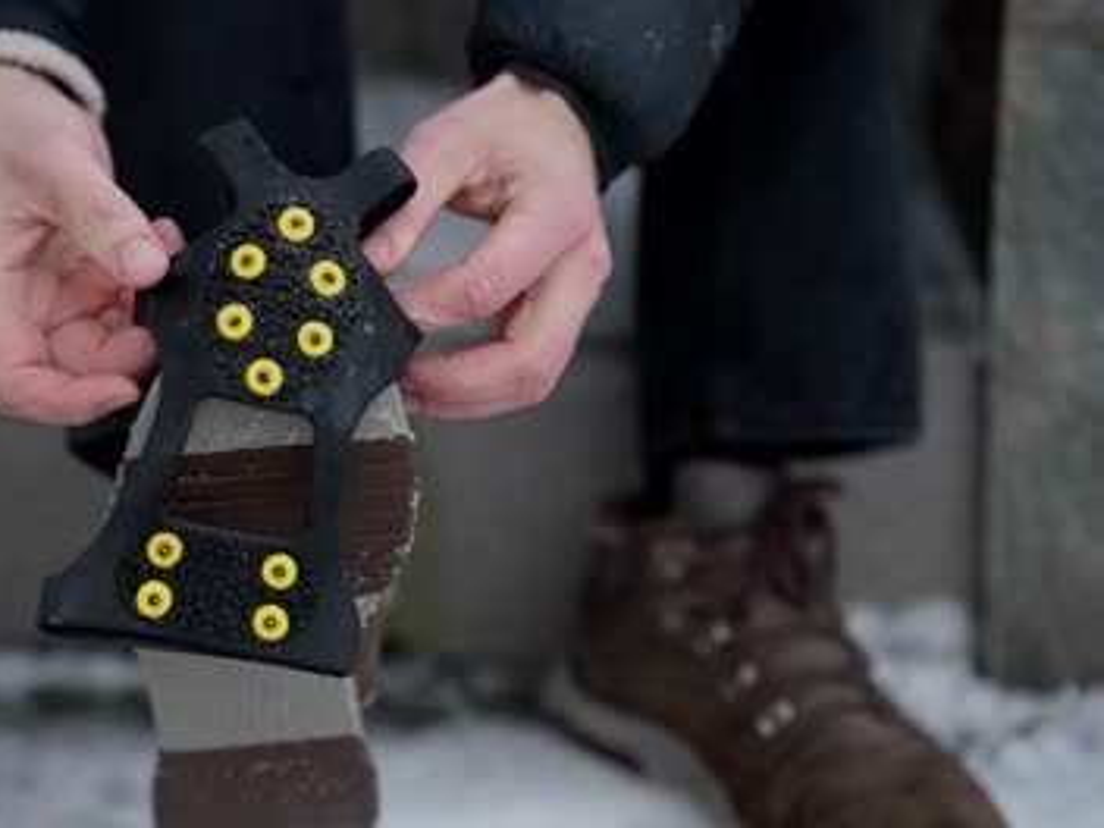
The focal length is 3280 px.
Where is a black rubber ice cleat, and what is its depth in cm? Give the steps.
Position in the image: (277, 359)
Endpoints: (189, 647), (315, 183)
Span in the image = sqrt((315 - 189)^2 + (647 - 183)^2) = 481 px
True span ≈ 16.9 cm
Distance from the camera = focal length * true span / span in the image = 3280 * 16.9 / 481 = 115.2 cm
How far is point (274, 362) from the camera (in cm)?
114.9
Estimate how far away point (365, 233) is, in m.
1.187
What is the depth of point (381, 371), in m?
1.167
